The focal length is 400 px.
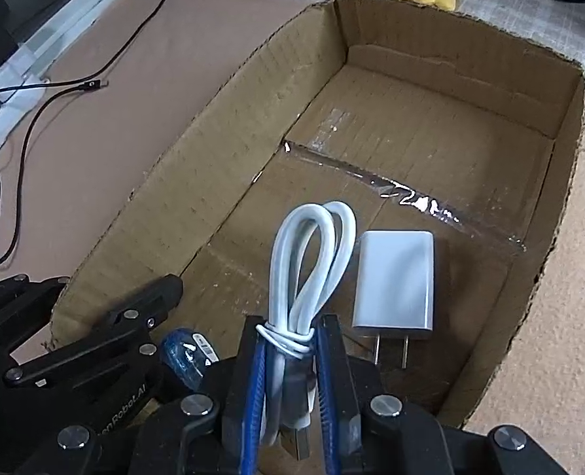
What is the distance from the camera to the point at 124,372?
138 millimetres

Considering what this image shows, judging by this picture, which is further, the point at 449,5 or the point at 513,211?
the point at 449,5

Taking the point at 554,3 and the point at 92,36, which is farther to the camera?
the point at 92,36

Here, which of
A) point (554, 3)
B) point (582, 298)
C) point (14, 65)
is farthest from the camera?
point (14, 65)

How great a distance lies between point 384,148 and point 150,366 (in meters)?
0.171

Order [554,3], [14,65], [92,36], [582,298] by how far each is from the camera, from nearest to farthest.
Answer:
[582,298], [554,3], [14,65], [92,36]

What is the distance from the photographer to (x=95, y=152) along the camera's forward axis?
30.2 cm

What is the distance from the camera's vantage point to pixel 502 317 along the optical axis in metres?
0.150

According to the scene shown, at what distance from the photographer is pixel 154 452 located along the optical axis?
0.209 ft

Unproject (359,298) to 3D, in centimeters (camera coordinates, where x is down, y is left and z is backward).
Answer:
(2.7, -2.9, -17.5)

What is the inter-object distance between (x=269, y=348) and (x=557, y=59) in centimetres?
19.3

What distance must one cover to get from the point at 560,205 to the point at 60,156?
0.366m

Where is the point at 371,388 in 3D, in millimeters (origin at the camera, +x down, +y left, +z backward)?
(35, -18, -88)

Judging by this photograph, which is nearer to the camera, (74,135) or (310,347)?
(310,347)

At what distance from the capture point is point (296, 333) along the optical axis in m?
0.111

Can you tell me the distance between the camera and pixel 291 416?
0.376ft

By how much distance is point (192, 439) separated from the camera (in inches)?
2.83

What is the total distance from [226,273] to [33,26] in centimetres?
46.6

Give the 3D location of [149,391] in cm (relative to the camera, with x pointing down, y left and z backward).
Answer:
(6.0, 5.5, -14.2)

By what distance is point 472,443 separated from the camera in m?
0.071

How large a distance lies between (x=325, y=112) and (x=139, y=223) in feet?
0.444

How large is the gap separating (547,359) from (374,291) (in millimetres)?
98

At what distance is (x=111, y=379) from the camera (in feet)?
0.447
